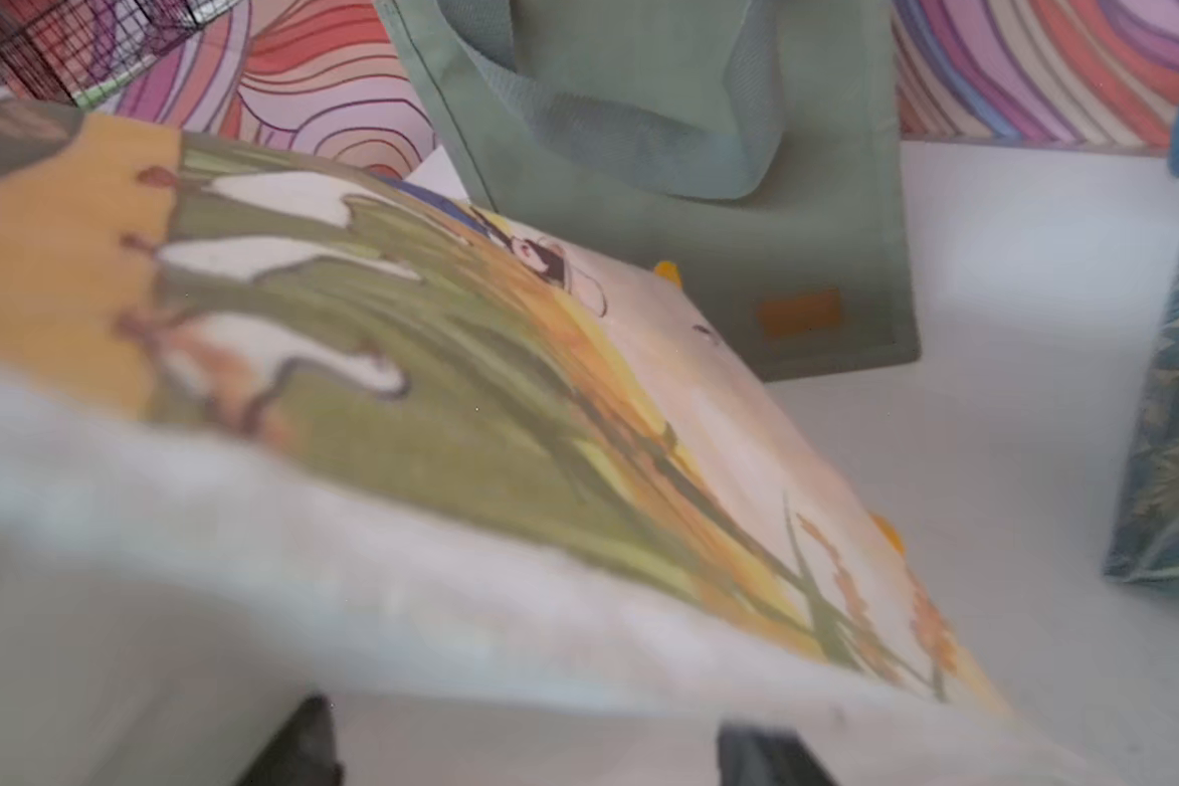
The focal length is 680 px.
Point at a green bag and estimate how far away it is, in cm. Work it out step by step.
Pixel: (641, 36)
Edge pixels: (417, 91), (893, 54)
Size in pixels = √((893 − 417)² + (91 − 54)²) = 477 px
Actual size ≈ 26.0 cm
Depth = focal length × actual size ÷ size in pixels = 680 × 26.0 ÷ 477 = 37.1 cm
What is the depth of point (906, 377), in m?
0.429
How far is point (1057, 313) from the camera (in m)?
0.421
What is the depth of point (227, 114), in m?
0.753
